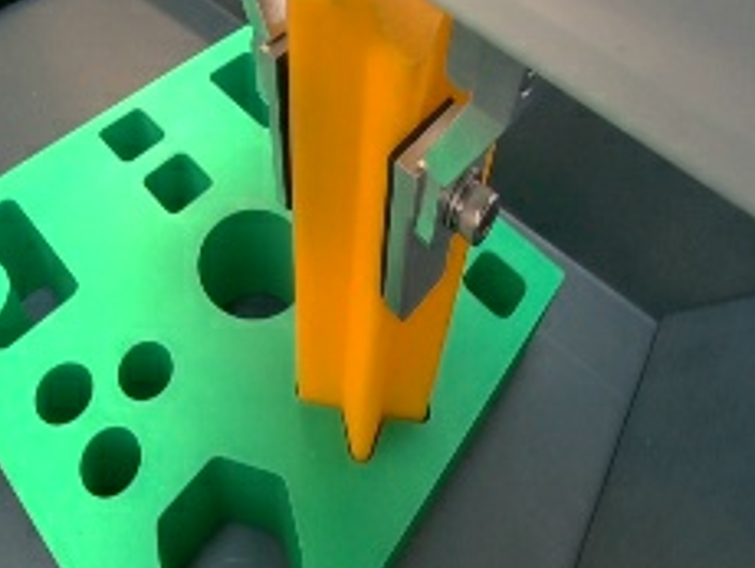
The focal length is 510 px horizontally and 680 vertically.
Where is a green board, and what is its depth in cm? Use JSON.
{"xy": [90, 310], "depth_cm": 21.8}
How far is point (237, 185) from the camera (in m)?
0.261
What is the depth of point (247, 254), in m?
0.272
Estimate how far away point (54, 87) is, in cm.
36.1
